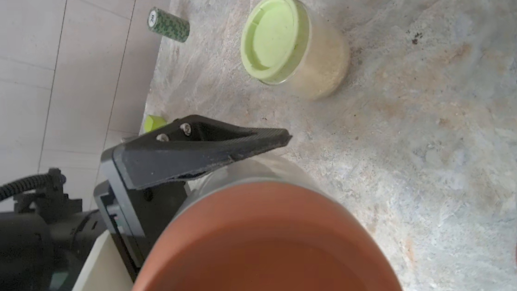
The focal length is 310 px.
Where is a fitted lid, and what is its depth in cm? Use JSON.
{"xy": [275, 29], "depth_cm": 31.6}
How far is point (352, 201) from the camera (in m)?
0.36
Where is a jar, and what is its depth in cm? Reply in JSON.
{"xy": [294, 50], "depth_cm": 30.0}
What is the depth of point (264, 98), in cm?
46.5
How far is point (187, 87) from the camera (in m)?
0.60
